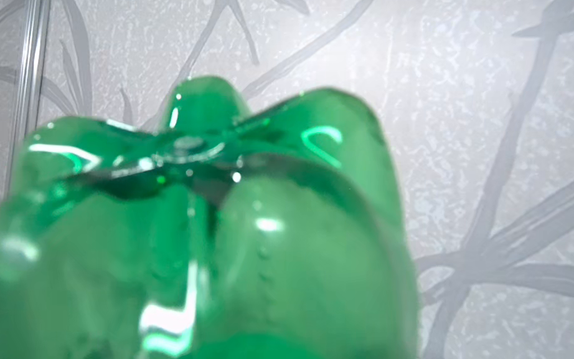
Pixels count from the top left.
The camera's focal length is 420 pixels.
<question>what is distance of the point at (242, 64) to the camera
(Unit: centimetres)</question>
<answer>Roughly 63.3 centimetres from the viewpoint.</answer>
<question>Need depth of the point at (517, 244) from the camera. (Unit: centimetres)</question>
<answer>53.6 centimetres or so.</answer>
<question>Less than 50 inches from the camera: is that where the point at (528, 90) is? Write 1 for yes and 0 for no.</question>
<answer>1</answer>
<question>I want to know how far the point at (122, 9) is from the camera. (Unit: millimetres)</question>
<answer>The depth is 700 millimetres.</answer>
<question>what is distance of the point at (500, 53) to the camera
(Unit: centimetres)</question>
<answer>52.6 centimetres or so.</answer>
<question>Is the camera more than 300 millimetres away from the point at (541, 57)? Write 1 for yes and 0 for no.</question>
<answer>1</answer>
